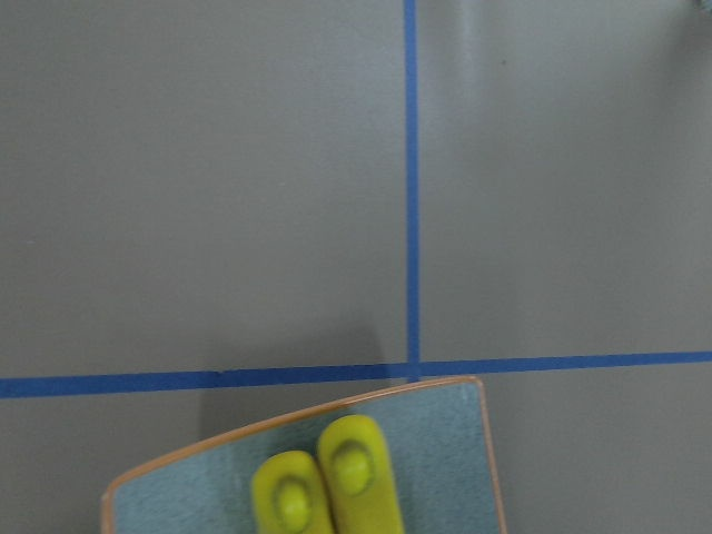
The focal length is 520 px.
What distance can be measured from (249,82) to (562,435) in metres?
0.356

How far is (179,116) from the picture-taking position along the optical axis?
1.039ft

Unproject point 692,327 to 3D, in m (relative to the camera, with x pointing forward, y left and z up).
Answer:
(0.498, -0.326, -0.057)

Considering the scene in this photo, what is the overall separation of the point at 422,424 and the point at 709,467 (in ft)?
1.194

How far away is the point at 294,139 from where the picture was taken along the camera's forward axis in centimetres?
34.7

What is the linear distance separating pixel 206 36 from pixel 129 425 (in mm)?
241

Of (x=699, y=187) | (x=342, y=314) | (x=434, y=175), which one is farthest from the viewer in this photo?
(x=699, y=187)

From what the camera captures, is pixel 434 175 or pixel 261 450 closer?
pixel 261 450

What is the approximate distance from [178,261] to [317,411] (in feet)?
0.399

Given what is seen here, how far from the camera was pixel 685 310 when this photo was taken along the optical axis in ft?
1.631

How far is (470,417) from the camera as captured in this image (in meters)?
0.309

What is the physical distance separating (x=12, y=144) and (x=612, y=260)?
18.03 inches

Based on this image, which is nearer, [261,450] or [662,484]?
[261,450]

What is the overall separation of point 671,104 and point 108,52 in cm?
51.7

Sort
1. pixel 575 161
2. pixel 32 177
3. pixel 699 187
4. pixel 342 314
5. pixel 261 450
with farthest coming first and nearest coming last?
pixel 699 187
pixel 575 161
pixel 342 314
pixel 32 177
pixel 261 450

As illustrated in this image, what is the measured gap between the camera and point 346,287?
0.351m

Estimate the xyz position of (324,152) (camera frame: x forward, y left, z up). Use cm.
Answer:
(35.5, 2.2, 8.0)

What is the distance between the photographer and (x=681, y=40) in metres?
0.541

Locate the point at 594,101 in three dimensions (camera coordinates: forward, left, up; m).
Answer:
(0.474, -0.219, 0.154)

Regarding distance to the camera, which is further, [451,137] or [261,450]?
[451,137]

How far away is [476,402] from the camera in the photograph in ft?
1.013

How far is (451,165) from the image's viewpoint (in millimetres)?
398

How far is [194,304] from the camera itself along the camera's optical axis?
0.308 meters
